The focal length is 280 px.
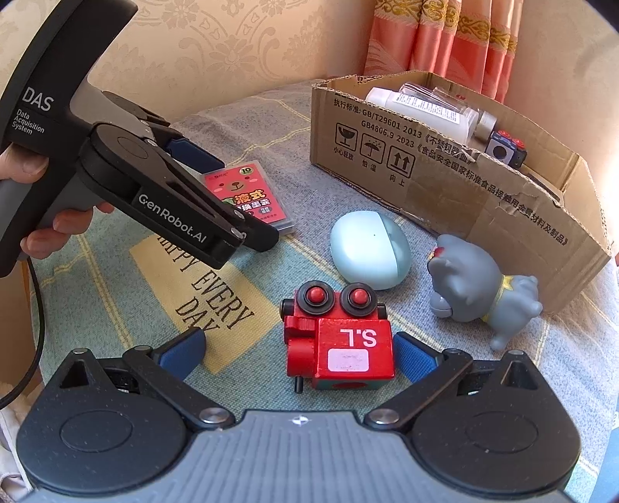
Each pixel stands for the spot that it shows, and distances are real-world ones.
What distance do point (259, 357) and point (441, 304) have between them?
10.5cm

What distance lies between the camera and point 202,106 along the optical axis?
1.130 ft

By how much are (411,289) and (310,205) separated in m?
0.100

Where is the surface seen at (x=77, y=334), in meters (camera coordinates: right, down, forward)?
(-0.147, 0.045, 0.145)

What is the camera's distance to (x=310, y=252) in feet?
0.635

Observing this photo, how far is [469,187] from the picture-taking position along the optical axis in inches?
6.27

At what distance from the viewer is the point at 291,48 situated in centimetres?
37.6

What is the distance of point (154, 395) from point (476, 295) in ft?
0.487

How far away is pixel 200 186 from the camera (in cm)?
13.5

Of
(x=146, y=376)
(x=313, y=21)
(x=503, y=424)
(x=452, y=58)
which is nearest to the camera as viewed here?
(x=503, y=424)

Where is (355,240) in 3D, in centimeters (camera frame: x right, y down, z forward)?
(3.5, -1.6, 17.4)

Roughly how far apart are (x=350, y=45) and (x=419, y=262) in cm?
51.0

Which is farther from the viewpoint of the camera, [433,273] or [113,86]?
[113,86]

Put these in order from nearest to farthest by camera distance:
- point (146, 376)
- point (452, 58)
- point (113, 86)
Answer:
point (146, 376)
point (113, 86)
point (452, 58)

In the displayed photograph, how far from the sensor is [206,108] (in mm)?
351

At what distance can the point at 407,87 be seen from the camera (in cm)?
26.2

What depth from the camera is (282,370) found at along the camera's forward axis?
145 mm

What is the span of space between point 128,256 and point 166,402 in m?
0.162

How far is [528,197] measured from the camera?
0.130 meters

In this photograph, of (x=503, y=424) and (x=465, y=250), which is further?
(x=465, y=250)

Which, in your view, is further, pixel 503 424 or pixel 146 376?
pixel 146 376

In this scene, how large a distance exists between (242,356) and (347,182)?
16.6cm

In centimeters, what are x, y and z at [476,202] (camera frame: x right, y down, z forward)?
(11.7, -4.2, 16.2)
